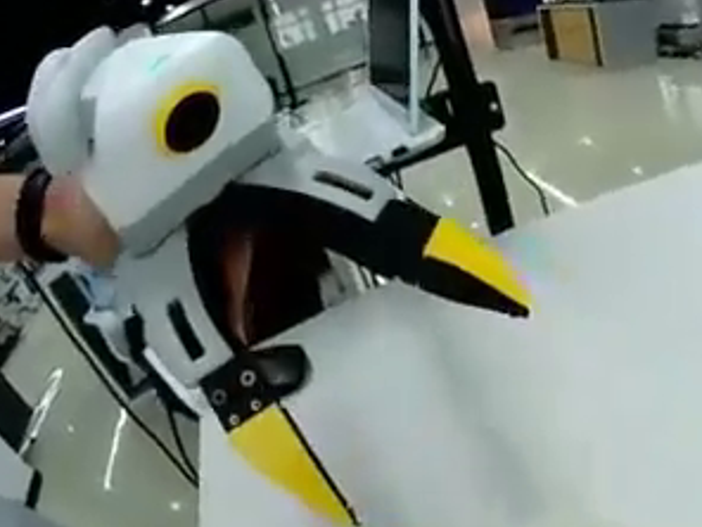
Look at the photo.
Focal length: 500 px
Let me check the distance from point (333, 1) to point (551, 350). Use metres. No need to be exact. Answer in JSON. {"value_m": 5.4}
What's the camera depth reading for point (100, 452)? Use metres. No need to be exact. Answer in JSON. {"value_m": 2.0}
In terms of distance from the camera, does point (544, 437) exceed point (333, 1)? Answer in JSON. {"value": false}
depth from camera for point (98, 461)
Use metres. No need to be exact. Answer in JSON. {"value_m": 1.9}
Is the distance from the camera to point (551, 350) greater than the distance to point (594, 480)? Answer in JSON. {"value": true}
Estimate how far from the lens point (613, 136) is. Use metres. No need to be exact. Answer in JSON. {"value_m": 2.5}
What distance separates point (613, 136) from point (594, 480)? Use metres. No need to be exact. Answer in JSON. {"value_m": 2.7}
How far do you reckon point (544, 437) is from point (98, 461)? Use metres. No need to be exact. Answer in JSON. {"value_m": 2.2}
